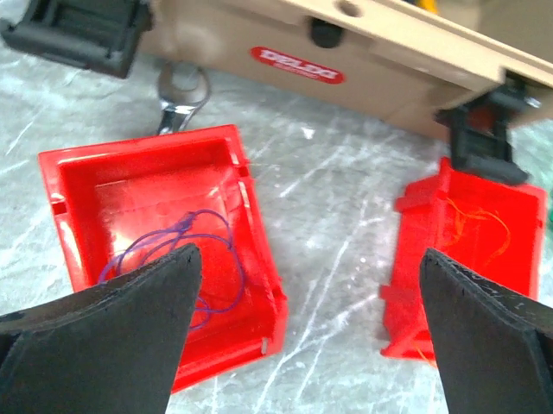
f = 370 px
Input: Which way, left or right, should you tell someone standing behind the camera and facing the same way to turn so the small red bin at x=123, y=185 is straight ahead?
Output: left
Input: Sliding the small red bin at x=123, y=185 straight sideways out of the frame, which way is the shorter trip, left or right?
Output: left
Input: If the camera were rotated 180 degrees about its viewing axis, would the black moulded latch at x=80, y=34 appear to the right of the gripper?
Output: yes
